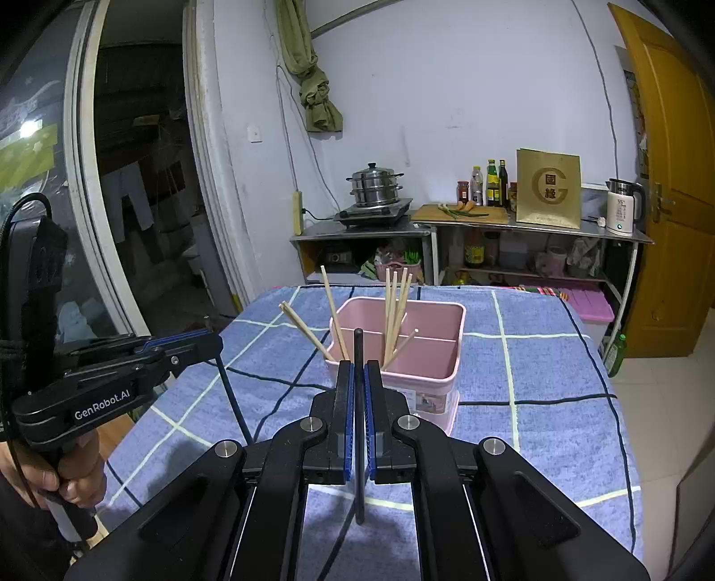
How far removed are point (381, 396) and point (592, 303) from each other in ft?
4.914

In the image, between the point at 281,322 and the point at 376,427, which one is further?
the point at 281,322

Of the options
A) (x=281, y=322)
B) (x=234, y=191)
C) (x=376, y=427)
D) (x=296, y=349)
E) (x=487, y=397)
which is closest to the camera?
(x=376, y=427)

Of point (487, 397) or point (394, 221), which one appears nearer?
point (487, 397)

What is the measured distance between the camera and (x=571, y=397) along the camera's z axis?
0.895 ft

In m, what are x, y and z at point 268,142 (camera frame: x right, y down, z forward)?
(-0.440, -0.797, 1.181)

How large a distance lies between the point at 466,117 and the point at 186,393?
65.65 inches

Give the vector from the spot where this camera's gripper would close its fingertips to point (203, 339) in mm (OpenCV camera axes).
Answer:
(-100, -11, 29)

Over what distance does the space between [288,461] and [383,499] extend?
0.244m

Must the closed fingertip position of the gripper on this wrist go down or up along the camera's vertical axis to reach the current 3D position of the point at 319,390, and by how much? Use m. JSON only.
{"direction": "down", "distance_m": 0.099}

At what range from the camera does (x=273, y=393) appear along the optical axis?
0.402 m

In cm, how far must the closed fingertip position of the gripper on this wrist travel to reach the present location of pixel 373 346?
18.8

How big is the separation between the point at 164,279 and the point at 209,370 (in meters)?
3.344

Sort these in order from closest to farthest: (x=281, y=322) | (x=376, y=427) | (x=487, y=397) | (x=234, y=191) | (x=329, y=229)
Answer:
(x=376, y=427) < (x=487, y=397) < (x=281, y=322) < (x=234, y=191) < (x=329, y=229)

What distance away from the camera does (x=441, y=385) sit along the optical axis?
0.243m

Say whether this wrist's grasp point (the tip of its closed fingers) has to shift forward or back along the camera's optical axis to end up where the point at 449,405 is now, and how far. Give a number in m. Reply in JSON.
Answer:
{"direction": "forward", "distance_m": 0.136}

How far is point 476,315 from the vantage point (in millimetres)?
496

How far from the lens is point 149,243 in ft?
8.770

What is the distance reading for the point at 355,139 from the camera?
58.97 inches

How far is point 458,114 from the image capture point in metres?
1.179

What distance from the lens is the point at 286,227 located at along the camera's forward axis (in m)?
1.388

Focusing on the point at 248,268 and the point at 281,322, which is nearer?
the point at 281,322

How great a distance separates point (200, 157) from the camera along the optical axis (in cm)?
103.8

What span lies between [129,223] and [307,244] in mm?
2379

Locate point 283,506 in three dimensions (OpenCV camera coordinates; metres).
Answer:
(-0.016, 0.047, 0.049)

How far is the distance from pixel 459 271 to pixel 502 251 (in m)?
0.272

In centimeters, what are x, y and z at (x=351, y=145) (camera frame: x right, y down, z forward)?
(-2.3, -96.0, 152.4)
